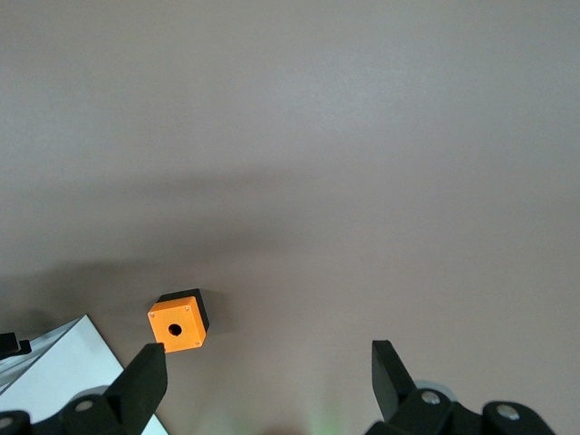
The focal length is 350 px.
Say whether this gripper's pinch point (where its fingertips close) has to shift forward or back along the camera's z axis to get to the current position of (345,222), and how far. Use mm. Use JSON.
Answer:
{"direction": "forward", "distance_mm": 431}

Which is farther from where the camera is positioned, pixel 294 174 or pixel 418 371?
pixel 418 371

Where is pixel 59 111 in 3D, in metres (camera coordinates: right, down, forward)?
(-0.364, -0.169, 0.543)

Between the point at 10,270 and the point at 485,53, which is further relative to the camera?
the point at 10,270

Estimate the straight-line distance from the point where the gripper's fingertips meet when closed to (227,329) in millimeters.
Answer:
510

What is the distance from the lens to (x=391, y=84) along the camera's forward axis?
0.541m

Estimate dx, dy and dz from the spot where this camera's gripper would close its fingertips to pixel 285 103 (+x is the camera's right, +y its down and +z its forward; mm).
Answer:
(0, -239, 382)

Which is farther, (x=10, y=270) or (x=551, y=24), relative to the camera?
(x=10, y=270)

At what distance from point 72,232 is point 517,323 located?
81.2 centimetres

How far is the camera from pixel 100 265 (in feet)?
1.987

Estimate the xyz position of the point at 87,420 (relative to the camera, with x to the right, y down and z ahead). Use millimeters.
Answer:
(-57, 56, 97)

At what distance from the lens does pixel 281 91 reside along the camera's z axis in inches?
21.32

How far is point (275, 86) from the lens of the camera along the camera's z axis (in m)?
0.539

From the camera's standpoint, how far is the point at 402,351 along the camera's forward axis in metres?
0.658

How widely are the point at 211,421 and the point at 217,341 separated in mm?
184

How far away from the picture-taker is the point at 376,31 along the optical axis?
1.712ft

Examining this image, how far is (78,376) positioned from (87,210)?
0.264 meters

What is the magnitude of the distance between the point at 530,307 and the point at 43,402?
799 millimetres

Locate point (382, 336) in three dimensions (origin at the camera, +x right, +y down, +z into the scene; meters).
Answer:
(0.169, 0.219, 0.649)

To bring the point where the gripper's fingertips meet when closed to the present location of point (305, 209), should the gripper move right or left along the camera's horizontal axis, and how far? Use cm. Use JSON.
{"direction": "right", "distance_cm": 3.4}

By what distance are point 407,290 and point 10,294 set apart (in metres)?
0.705

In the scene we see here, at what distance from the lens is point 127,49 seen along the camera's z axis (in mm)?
523

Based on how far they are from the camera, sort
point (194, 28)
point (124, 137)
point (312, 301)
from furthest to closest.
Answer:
point (312, 301) > point (124, 137) > point (194, 28)

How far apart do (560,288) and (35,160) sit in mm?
929

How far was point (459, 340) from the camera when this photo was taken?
0.654m

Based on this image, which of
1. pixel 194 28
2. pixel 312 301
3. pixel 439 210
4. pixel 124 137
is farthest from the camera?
pixel 312 301

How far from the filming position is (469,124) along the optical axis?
1.828ft
